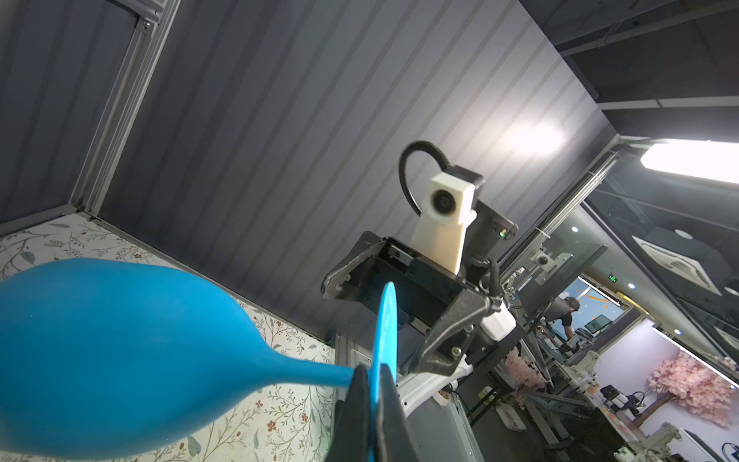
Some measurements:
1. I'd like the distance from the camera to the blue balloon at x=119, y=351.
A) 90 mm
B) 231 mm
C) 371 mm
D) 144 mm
A
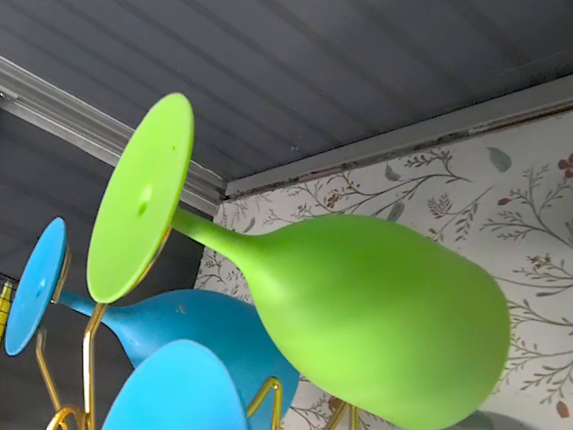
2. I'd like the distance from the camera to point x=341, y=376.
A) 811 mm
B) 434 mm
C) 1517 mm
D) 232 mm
D
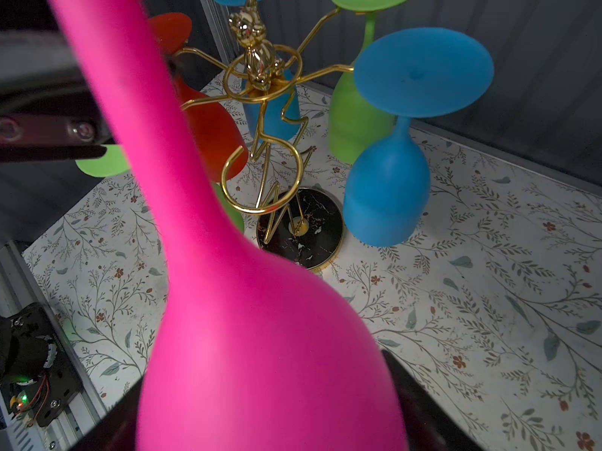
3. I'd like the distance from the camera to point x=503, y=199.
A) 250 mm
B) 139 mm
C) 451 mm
C
